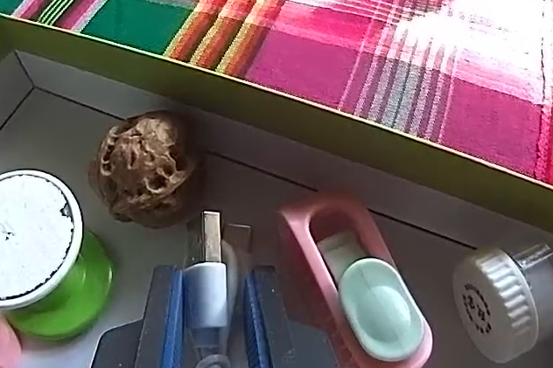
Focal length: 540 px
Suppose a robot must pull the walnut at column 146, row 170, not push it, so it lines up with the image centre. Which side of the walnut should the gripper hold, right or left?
Right
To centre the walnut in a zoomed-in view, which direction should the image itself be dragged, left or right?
Right
